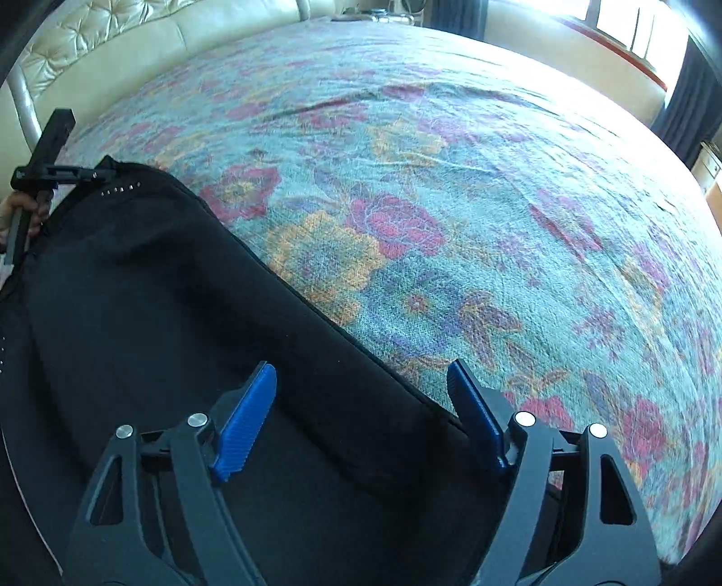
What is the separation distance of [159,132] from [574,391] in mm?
542

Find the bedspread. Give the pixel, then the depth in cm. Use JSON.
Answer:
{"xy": [451, 203], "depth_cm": 17.8}

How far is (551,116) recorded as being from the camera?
0.284m

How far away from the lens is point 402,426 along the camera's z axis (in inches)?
4.28

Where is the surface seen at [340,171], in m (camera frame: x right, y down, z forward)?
(-0.017, -0.090, 0.196)

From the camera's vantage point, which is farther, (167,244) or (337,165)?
(337,165)

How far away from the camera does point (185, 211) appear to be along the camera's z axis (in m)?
0.179

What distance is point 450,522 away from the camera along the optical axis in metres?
0.083

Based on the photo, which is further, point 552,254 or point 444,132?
point 444,132

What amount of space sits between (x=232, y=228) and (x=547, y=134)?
14.22 inches

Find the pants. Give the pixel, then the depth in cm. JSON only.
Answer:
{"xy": [158, 293], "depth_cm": 14.5}

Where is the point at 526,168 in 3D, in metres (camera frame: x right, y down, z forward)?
(0.150, -0.112, 0.205)

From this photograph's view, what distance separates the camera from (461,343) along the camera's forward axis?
0.129 m

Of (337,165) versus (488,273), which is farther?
(337,165)

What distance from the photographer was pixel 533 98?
0.319 m

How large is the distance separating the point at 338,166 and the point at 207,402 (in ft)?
0.599

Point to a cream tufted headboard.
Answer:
[112,41]

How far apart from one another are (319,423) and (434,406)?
5.1 cm

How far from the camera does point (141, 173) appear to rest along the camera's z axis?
21.1cm

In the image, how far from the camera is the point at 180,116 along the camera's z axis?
302 mm
